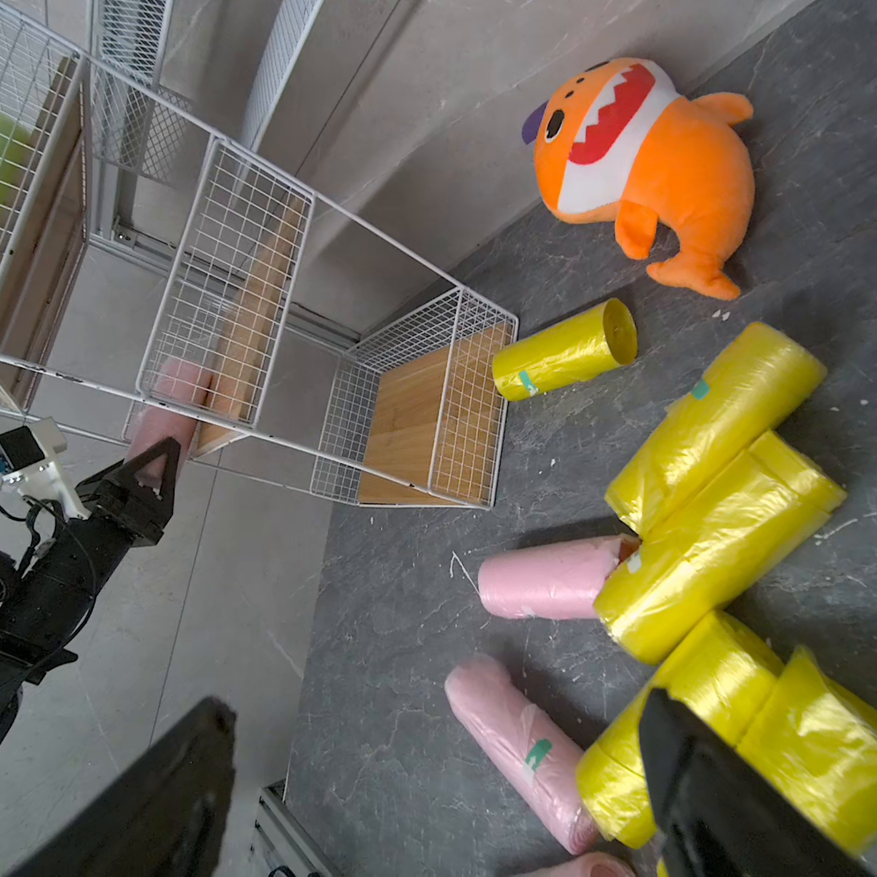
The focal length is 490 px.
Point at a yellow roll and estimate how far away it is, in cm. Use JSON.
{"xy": [587, 345], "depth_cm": 39.3}
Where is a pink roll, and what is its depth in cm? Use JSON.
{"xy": [528, 747], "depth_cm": 33.8}
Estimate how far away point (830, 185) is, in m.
0.315
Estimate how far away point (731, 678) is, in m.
0.254
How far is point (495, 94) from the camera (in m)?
0.481
